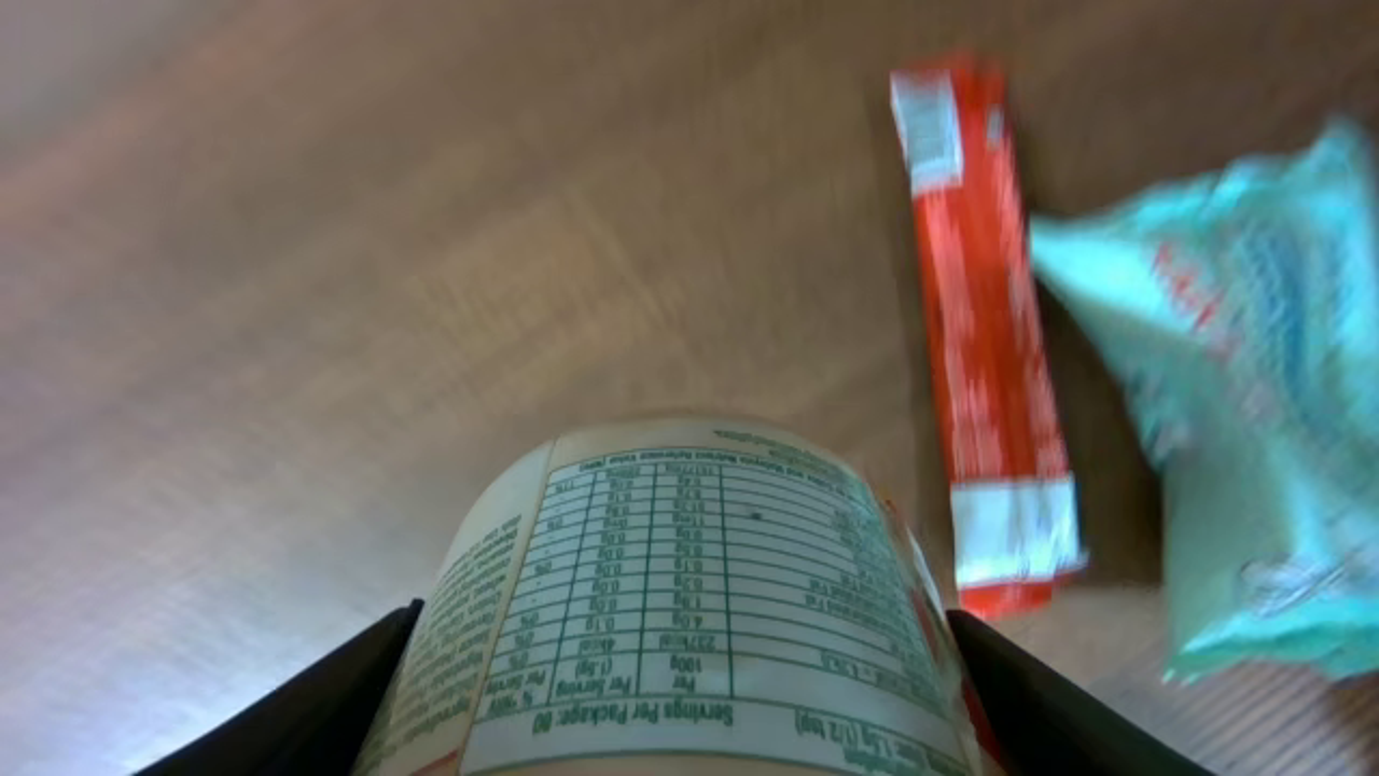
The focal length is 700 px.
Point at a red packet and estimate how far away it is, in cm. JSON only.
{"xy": [1013, 499], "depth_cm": 16.9}
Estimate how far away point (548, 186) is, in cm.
22.4
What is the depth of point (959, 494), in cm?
17.3
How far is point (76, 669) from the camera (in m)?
0.214
